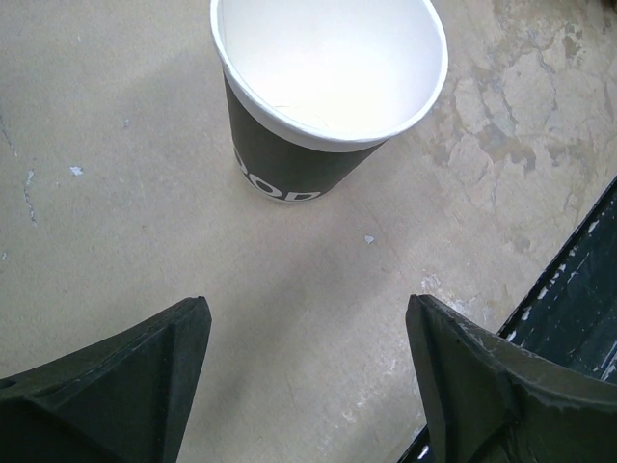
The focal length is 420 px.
(1) Of point (455,320) and point (130,47), which lies nearer to the camera?
Solution: point (455,320)
(2) As seen in the photo, which lies farther from the camera: point (572,96) or point (145,261)?
Solution: point (572,96)
(3) Which lies at a shorter distance from the camera: point (50,92) or point (506,442)?
Solution: point (506,442)
(4) What's the distance from my viewpoint to point (232,321)? [meters] Just the number.
Solution: 0.221
